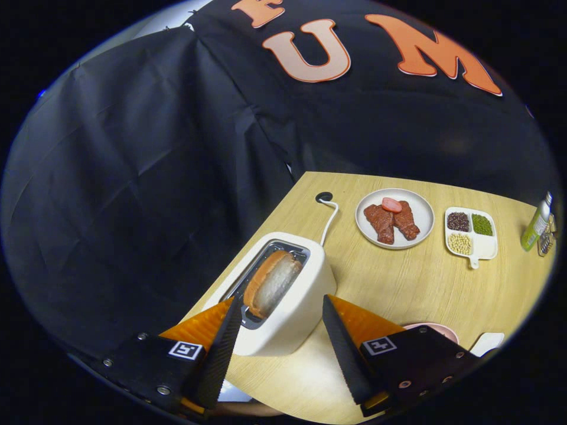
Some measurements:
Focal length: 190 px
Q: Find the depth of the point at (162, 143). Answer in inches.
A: Maybe 24.0 inches.
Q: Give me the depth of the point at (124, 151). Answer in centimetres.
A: Somewhere near 50.8 centimetres.
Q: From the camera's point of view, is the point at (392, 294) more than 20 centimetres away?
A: Yes.
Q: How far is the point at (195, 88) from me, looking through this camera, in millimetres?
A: That's 633 millimetres.
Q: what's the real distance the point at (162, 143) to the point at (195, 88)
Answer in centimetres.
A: Roughly 34.7 centimetres.
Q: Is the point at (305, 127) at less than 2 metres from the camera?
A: Yes.
